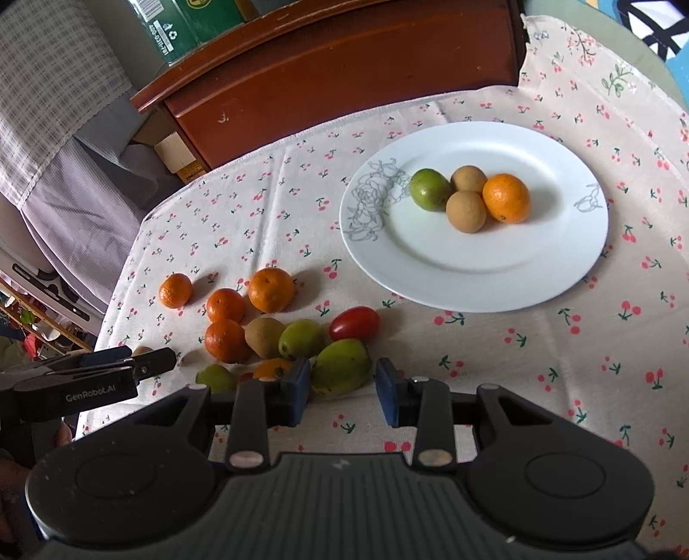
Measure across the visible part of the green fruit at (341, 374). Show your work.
Actual size ≈ 2.7 cm
Endpoints: (329, 345), (349, 391)
Size in the image = √((349 − 329)² + (391 − 345)²) = 50 px
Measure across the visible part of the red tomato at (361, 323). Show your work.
Actual size ≈ 2.8 cm
Endpoints: (331, 322), (379, 325)
Size in the image = √((379 − 331)² + (325 − 322)²) = 48 px
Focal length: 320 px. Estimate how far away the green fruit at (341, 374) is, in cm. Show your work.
Distance from the camera = focal length × actual size / size in the image = 320 × 2.7 / 50 = 17.3 cm
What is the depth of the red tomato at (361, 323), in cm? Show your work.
Distance from the camera = focal length × actual size / size in the image = 320 × 2.8 / 48 = 18.7 cm
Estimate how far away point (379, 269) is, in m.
0.200
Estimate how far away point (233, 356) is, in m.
0.204
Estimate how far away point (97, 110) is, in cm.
40.0
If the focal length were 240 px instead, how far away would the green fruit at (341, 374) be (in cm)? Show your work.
Distance from the camera = focal length × actual size / size in the image = 240 × 2.7 / 50 = 13.0 cm
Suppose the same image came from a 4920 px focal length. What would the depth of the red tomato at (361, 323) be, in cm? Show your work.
Distance from the camera = focal length × actual size / size in the image = 4920 × 2.8 / 48 = 287.0 cm
